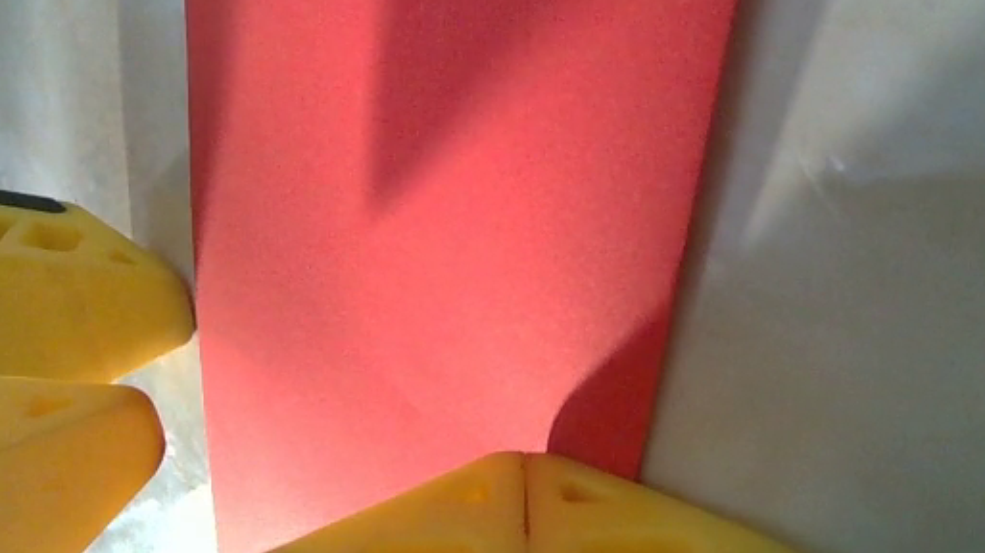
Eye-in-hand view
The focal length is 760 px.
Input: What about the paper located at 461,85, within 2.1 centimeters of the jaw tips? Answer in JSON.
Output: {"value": false}
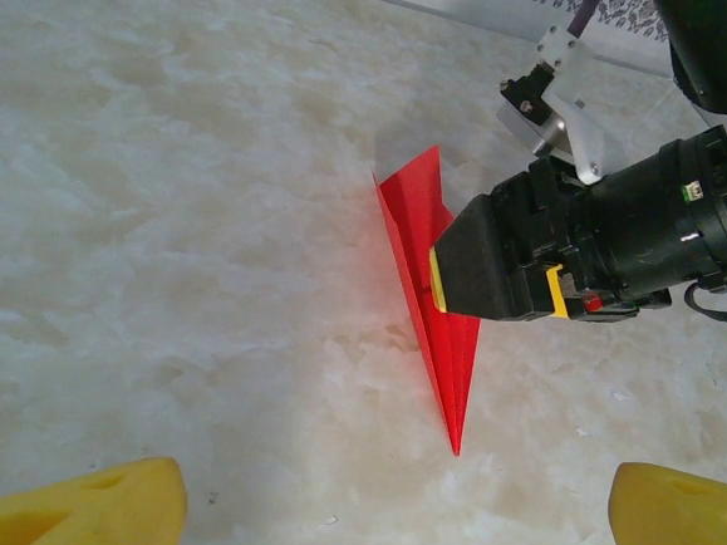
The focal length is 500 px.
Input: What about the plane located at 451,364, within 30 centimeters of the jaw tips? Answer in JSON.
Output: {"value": true}
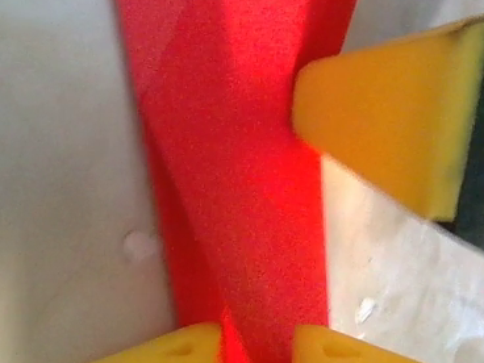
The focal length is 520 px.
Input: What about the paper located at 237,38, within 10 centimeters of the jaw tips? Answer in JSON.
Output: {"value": true}
